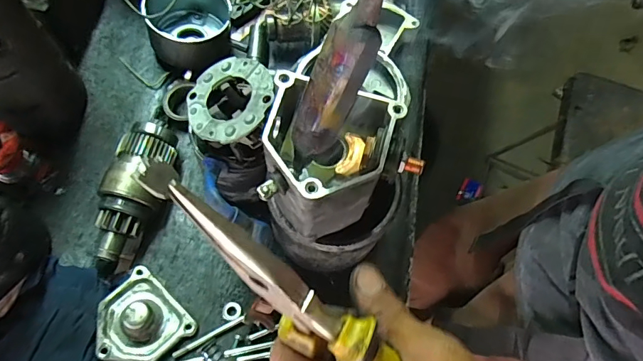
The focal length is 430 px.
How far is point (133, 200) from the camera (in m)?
0.391
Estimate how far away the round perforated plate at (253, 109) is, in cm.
34.5
